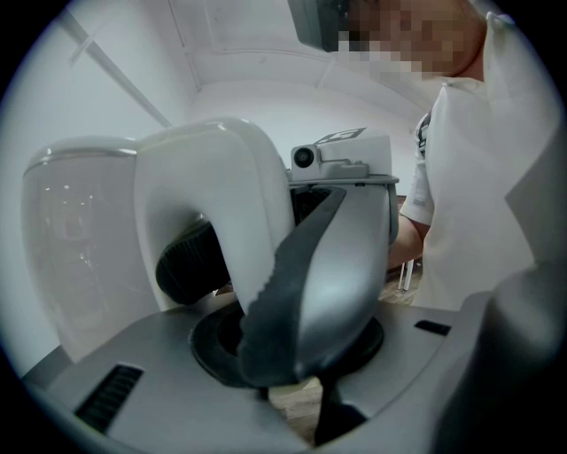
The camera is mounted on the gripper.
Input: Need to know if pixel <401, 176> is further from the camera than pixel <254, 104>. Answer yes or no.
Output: yes
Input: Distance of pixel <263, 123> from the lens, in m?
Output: around 1.34 m
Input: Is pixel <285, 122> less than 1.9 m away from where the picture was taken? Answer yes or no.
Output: yes
